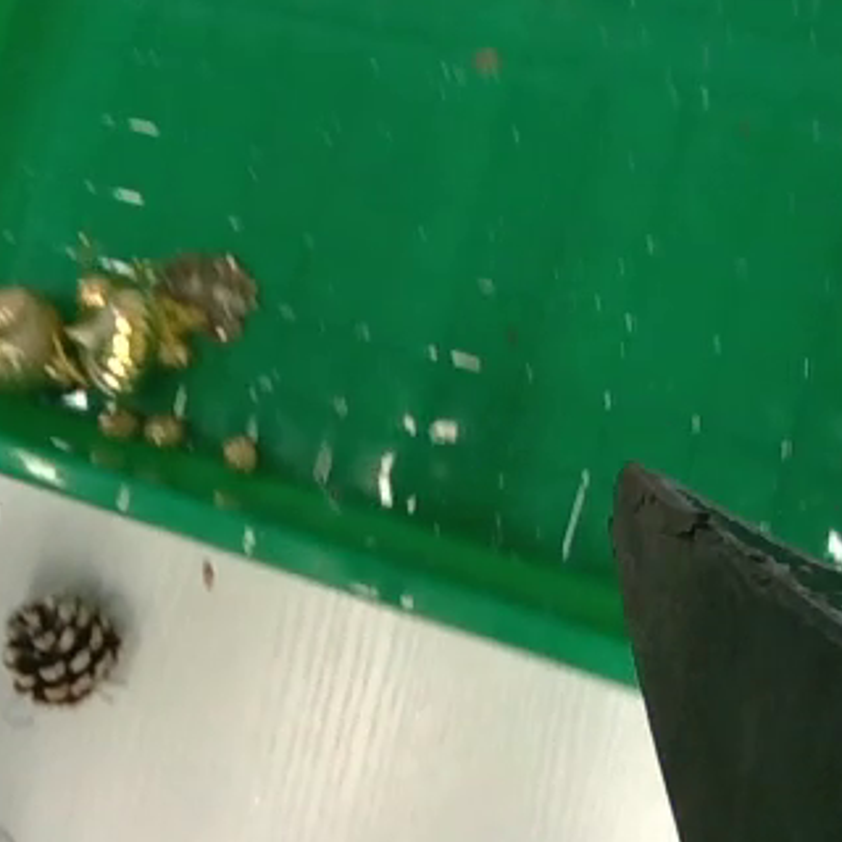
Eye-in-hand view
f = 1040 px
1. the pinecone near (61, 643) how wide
3.5 centimeters
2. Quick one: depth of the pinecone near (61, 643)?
32.8 centimeters
